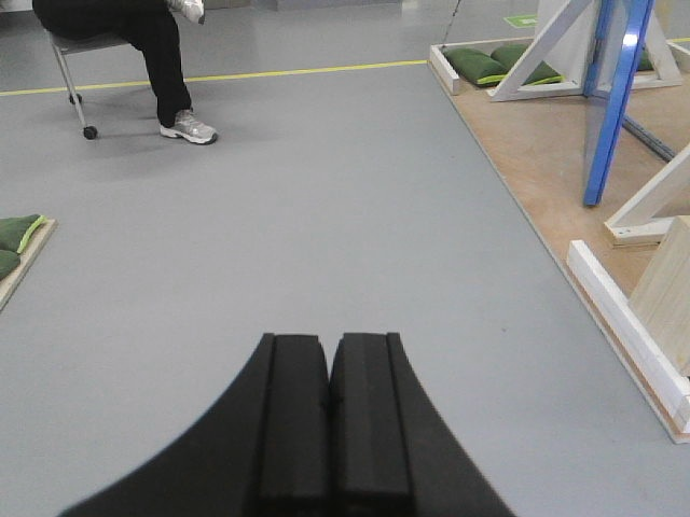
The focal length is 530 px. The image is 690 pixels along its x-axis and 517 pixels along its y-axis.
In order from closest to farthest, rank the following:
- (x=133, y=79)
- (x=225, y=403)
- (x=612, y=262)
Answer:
(x=225, y=403) < (x=612, y=262) < (x=133, y=79)

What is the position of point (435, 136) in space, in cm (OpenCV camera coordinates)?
(42.5, -42.6, 223.6)

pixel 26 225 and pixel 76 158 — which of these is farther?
pixel 76 158

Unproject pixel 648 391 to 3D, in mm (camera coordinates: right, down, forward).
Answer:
(662, 321, 1138)

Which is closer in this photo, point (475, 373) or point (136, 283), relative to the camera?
point (475, 373)

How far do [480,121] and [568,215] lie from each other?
29.32 inches

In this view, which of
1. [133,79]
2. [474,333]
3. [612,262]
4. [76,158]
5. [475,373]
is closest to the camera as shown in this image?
[475,373]

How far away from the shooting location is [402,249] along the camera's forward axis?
1.62 m

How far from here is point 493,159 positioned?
6.586ft

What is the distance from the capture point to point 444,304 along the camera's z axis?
1.42 metres

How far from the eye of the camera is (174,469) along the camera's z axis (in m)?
0.09

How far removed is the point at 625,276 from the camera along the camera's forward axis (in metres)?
1.43

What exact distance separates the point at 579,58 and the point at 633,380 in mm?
1723

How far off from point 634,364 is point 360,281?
0.68 meters

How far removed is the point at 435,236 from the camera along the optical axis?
5.457 feet

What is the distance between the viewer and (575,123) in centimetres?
219.8

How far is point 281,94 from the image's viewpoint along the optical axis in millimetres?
2754

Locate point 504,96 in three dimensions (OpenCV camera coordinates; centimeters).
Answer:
(77.2, -64.2, 243.2)

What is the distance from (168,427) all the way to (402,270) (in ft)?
2.42

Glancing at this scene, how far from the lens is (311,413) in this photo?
11.3cm

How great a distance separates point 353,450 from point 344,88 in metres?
2.77

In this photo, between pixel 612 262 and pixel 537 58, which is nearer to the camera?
pixel 612 262

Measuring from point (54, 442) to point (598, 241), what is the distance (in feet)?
4.86
